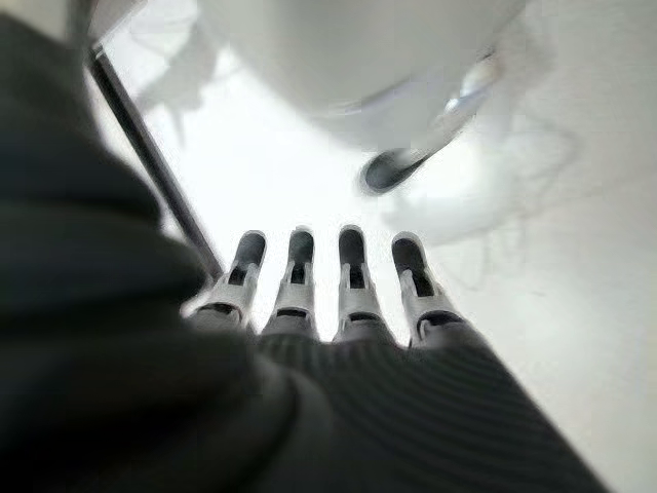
1. So is the point at (652, 156) further from the camera than 110 cm, would you say?
Options: No | Yes
No
2. So is the point at (643, 367) further from the camera than 40 cm, would you say?
Options: Yes | No
Yes
3. So is the point at (225, 65) further from the camera than 110 cm, would you say?
Options: Yes | No
No
4. So is the point at (322, 295) further from the camera than 140 cm, would you say?
Options: No | Yes
No
5. So is the point at (496, 267) further from the camera than 30 cm, would you say?
Options: Yes | No
Yes
6. So is the point at (552, 48) further from the camera than 23 cm, would you say?
Options: No | Yes
Yes
